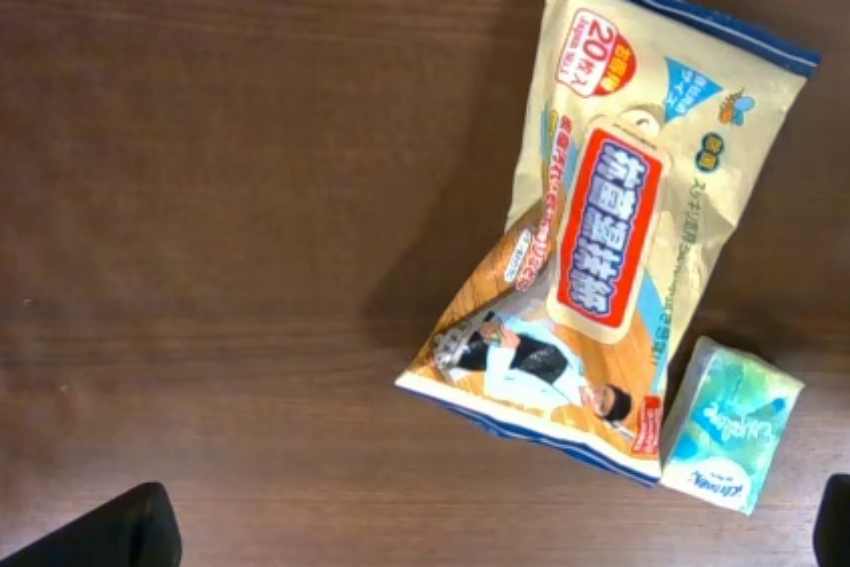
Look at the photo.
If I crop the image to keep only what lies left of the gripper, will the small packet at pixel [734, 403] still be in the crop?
no
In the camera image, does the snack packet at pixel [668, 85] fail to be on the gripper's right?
no
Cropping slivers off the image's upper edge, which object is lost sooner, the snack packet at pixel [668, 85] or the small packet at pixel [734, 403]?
the snack packet
